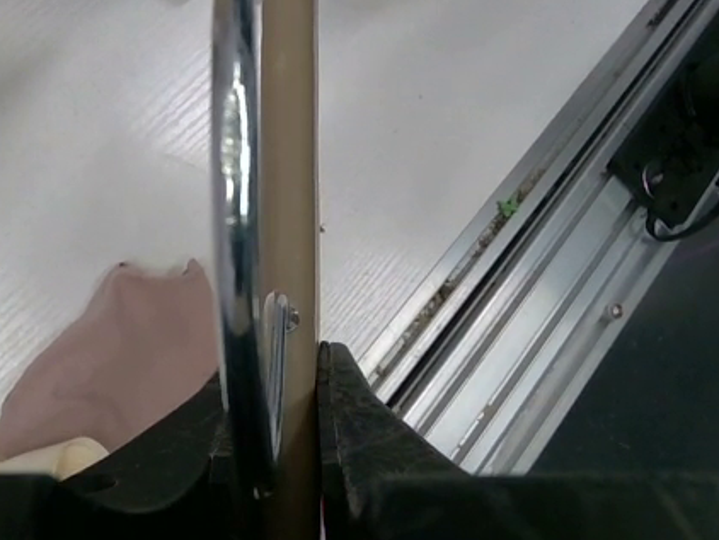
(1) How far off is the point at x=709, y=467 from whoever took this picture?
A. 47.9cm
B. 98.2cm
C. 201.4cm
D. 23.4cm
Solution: A
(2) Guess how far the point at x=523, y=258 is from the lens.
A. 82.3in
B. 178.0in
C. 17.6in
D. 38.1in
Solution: C
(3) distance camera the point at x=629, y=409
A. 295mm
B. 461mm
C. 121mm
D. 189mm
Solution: B
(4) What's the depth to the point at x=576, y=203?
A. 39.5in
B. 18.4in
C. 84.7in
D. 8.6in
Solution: B
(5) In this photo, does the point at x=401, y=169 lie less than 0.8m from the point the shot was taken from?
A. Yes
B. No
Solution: A
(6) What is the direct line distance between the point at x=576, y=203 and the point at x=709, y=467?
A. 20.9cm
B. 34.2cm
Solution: A
